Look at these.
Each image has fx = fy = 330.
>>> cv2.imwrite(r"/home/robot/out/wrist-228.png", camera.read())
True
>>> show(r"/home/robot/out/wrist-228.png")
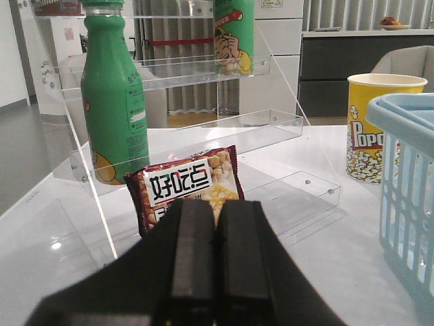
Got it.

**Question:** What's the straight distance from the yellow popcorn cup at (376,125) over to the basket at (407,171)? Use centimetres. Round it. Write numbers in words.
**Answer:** five centimetres

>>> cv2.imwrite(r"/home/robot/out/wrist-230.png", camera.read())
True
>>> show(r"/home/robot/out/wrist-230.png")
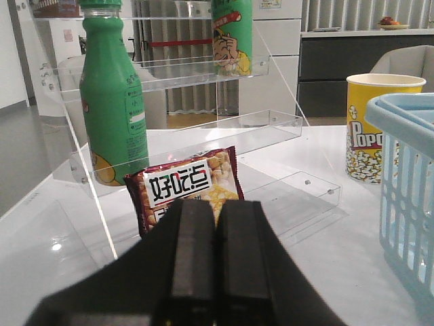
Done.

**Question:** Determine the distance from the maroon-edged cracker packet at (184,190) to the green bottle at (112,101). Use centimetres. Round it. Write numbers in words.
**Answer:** twelve centimetres

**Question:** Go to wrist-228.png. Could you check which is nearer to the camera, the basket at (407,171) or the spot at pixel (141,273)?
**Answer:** the spot at pixel (141,273)

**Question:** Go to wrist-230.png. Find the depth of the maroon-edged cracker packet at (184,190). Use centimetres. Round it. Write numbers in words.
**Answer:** thirty-seven centimetres

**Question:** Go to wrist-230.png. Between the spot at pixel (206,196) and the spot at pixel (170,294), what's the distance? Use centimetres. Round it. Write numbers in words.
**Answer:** thirty-two centimetres

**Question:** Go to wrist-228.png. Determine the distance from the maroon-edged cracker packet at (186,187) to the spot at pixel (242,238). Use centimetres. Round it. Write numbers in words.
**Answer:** twenty-nine centimetres

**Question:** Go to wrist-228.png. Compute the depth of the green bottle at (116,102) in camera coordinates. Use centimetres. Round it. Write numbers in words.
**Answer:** thirty-five centimetres

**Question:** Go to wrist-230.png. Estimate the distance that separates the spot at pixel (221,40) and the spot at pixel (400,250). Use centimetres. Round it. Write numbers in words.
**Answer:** thirty-eight centimetres

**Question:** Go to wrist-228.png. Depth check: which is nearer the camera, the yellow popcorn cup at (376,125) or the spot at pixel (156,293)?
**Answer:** the spot at pixel (156,293)

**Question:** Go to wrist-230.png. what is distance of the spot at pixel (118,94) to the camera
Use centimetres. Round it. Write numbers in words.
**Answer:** thirty-five centimetres

